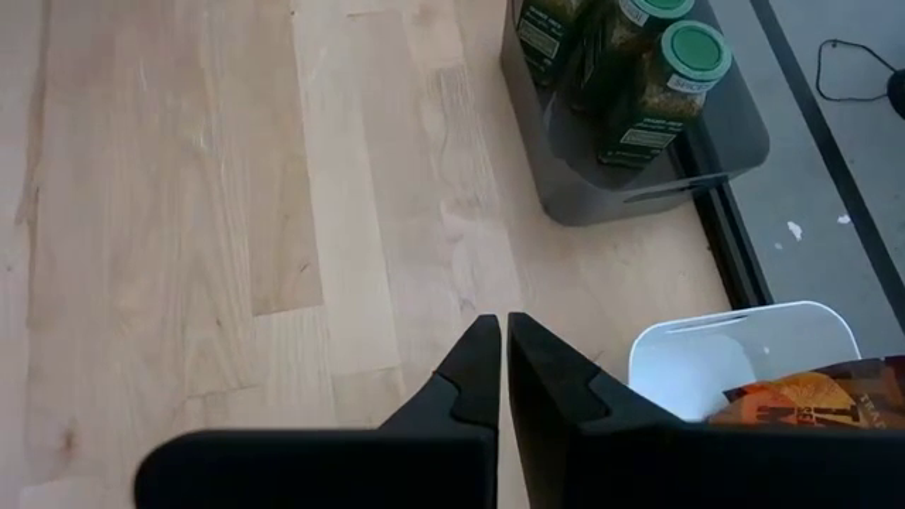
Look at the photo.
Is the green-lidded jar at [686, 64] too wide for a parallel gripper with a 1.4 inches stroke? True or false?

true

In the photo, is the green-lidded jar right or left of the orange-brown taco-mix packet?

left

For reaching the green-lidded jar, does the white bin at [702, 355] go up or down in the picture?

up

